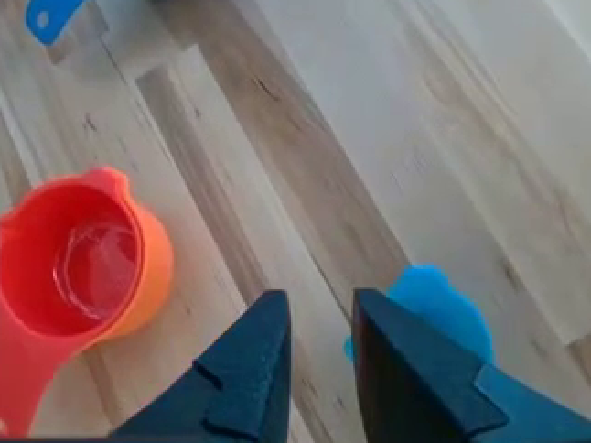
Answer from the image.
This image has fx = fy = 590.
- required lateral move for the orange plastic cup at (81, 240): left
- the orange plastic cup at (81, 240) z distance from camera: 33.5 centimetres
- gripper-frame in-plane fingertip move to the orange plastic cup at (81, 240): left: 11.8 centimetres; down: 7.6 centimetres
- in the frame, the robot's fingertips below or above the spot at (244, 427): above
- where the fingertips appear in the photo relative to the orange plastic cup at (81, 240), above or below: below
